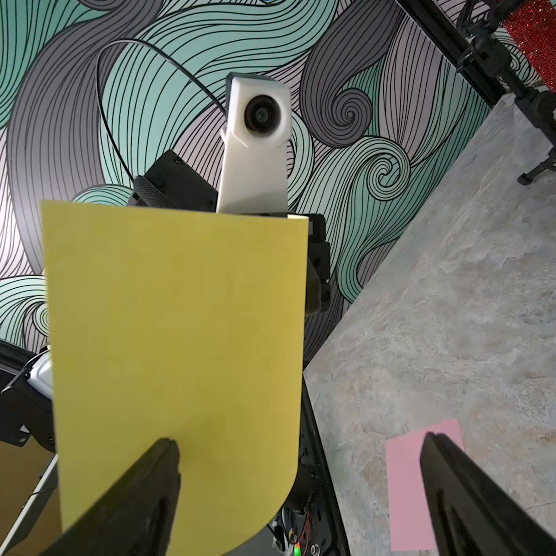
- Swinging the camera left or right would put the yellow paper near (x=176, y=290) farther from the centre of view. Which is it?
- Right
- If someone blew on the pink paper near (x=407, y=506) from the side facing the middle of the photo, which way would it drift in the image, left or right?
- Right
